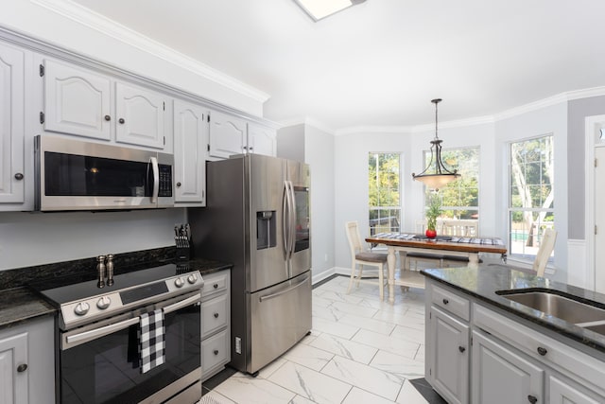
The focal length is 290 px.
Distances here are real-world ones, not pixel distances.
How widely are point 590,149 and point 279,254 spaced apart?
4.04 metres

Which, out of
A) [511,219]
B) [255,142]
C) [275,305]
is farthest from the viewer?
[511,219]

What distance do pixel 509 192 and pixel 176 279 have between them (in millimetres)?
4900

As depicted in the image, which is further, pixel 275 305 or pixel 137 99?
pixel 275 305

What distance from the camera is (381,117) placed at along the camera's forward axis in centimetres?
475

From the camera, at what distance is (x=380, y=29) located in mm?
2254

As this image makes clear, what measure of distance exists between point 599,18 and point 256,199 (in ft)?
9.64

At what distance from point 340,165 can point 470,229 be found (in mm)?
2414

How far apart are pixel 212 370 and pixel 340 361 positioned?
3.65 ft

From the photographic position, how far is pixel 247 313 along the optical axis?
236 cm

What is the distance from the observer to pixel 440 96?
374 centimetres

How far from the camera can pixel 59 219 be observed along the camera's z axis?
2.06m

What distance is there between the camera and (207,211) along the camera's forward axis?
2.64 m

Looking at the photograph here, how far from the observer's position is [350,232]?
4.50 metres

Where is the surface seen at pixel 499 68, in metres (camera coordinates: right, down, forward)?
(2.03, -1.37, 2.97)

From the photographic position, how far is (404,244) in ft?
12.7

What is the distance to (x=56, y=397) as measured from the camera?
1492mm

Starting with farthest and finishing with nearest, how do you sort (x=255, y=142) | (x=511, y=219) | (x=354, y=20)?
(x=511, y=219) → (x=255, y=142) → (x=354, y=20)

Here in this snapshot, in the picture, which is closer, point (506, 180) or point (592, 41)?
point (592, 41)

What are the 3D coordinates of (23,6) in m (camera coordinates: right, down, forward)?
(-1.74, -1.22, 1.79)

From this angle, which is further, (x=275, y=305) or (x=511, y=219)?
(x=511, y=219)

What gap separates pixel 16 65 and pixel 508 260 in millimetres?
5830

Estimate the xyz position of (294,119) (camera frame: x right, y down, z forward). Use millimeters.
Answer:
(-131, -1343, 4711)
